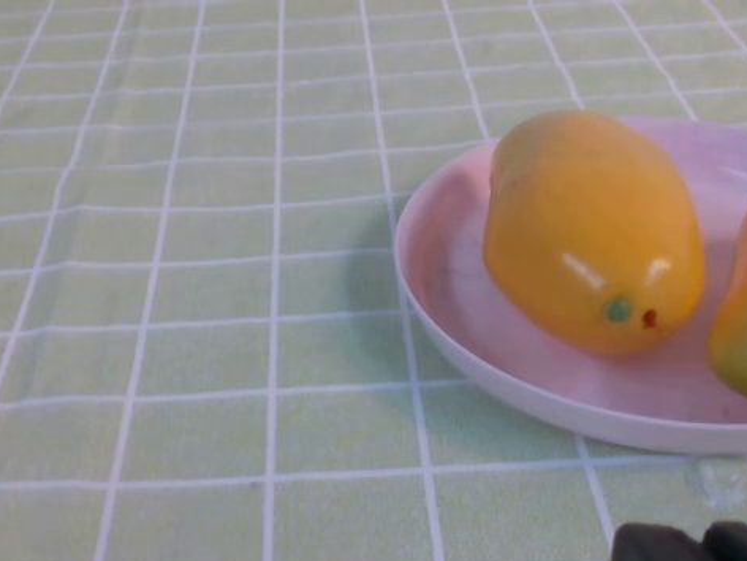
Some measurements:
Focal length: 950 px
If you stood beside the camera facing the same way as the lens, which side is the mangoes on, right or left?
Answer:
right
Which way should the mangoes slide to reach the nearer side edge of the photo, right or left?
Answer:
right
